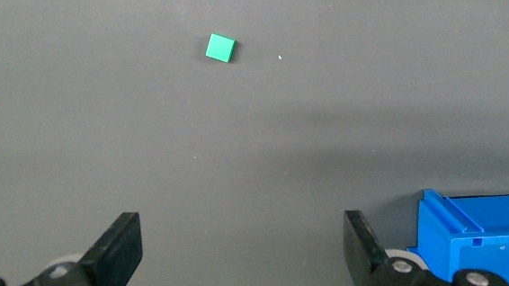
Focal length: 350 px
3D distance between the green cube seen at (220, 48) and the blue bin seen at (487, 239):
0.467 m
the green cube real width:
0.042 m
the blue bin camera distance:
0.473 m
